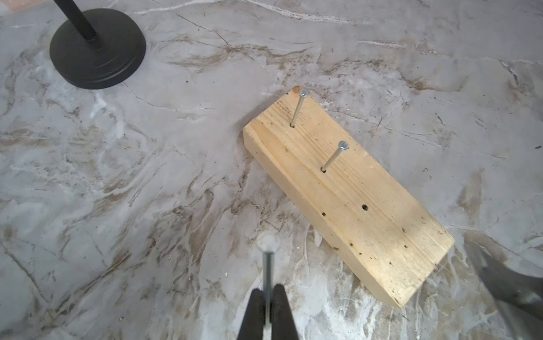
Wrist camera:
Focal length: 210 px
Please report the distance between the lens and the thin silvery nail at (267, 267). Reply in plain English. The range from the camera to the thin silvery nail at (267, 267) is 0.105 m.
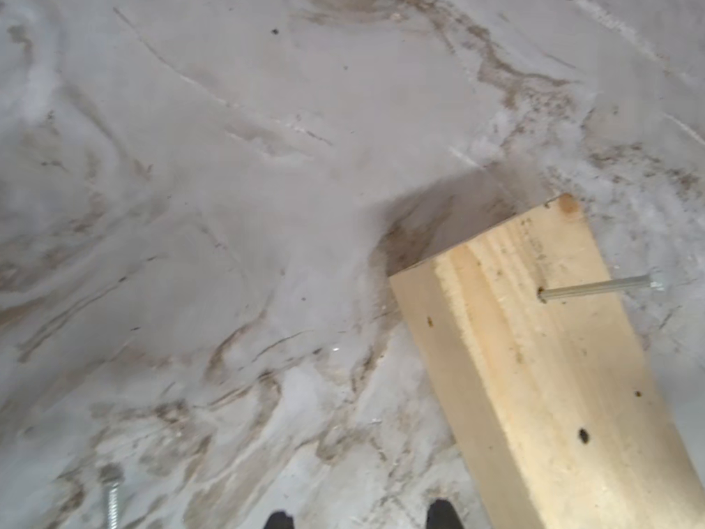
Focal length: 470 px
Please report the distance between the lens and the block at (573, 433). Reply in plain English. The range from the camera to the block at (573, 433) is 0.178 m.
